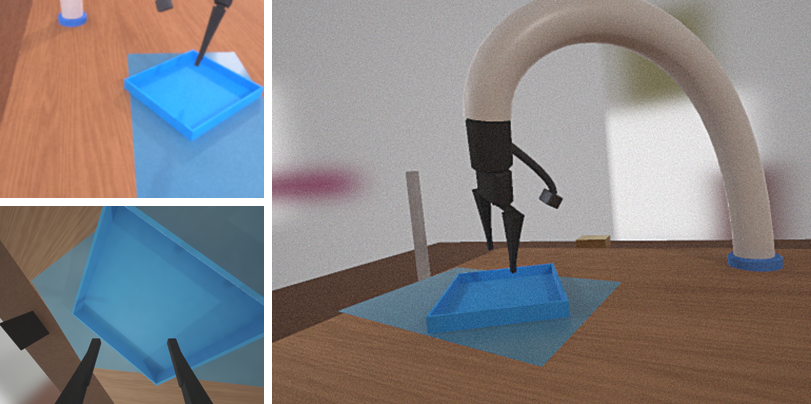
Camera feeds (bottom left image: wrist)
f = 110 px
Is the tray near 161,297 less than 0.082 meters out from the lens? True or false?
False
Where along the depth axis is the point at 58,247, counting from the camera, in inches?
Around 8.0 inches.
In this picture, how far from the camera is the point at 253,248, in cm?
Estimated at 10.7 centimeters.
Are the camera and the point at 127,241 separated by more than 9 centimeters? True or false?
True
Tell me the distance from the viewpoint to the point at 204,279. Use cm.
13.1 centimeters or so.
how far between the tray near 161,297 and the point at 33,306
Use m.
That's roughly 2.640 meters.
